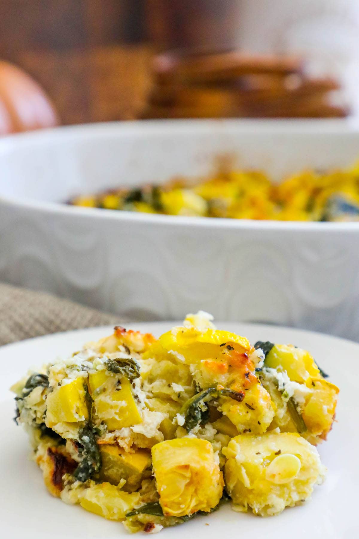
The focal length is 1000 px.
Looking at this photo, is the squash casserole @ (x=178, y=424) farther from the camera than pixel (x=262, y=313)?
no

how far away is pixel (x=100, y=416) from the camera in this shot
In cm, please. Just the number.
31.6

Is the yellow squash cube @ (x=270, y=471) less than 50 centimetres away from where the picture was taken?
yes

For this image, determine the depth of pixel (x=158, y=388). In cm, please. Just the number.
32.8

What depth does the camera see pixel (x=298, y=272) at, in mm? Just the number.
439

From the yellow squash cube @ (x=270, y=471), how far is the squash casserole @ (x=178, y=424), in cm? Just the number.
3.3

